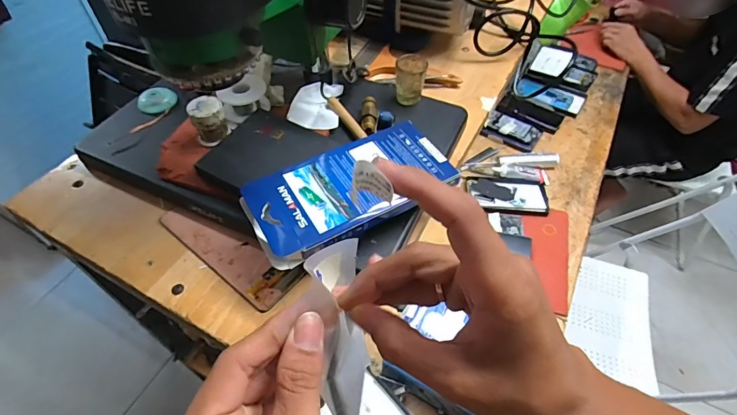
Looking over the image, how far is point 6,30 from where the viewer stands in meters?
1.089

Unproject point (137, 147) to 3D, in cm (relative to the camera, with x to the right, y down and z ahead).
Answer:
(-24.9, -6.5, 43.7)

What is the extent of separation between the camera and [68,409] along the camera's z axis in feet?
4.230

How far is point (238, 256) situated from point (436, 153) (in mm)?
210

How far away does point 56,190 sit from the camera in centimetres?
42.5

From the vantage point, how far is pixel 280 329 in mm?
198

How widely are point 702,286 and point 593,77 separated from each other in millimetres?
946

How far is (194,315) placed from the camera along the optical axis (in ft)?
1.129

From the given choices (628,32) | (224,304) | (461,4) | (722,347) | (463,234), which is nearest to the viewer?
(463,234)

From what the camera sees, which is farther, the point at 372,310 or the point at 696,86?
the point at 696,86

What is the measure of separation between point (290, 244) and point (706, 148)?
4.349 ft

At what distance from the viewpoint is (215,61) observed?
304mm

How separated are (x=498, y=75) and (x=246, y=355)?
495mm

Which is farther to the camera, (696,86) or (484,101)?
(696,86)

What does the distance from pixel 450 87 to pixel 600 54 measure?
0.925 m

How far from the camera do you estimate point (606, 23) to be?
120.4 cm

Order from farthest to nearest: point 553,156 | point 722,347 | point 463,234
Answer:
point 722,347 > point 553,156 > point 463,234

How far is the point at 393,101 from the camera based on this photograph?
49.3cm

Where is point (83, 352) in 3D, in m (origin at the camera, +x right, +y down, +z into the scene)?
(-0.961, 0.488, 1.366)

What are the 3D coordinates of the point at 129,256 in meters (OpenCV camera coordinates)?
(-0.222, 0.046, 0.377)

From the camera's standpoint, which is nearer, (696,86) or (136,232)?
(136,232)

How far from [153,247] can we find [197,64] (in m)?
0.185

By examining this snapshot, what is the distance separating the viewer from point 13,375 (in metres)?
1.284
